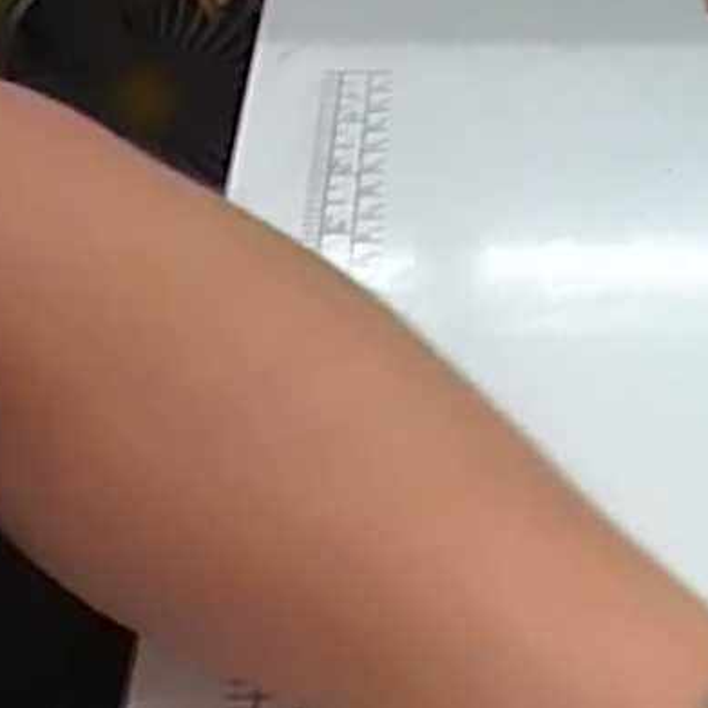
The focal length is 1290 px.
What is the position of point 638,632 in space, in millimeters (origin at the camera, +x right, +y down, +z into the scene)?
(47, 46, 213)

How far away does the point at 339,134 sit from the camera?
0.394 metres

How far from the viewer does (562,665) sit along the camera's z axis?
0.694ft

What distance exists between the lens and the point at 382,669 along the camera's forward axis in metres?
0.226

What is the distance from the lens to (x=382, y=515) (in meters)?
0.221

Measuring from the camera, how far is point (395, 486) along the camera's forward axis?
0.728 feet

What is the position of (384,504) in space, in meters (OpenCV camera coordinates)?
(0.005, 0.025, 0.221)

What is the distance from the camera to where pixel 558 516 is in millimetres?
225

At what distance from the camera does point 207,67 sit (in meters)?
0.586

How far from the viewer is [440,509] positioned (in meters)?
0.222

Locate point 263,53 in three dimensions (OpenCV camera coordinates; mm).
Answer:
(-29, -97, 419)

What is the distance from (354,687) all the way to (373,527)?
0.103 feet

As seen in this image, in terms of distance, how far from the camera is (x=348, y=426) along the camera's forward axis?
223 mm
